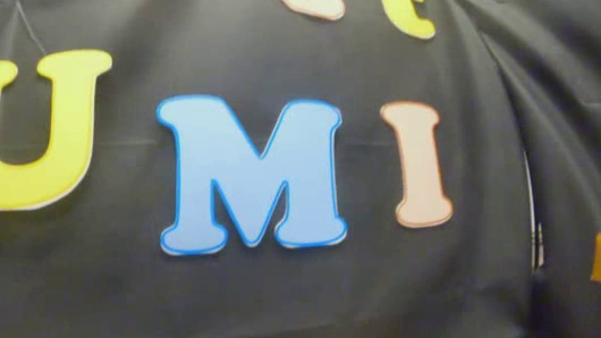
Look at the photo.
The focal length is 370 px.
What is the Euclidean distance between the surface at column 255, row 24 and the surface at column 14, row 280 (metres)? 0.762 metres
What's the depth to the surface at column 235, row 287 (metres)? 0.603 metres
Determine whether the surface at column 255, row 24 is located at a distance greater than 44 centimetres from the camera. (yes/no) yes
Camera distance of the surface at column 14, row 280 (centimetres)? 43.5 centimetres
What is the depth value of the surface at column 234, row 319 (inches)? 23.5 inches
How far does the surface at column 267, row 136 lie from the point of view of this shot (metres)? 0.700 metres
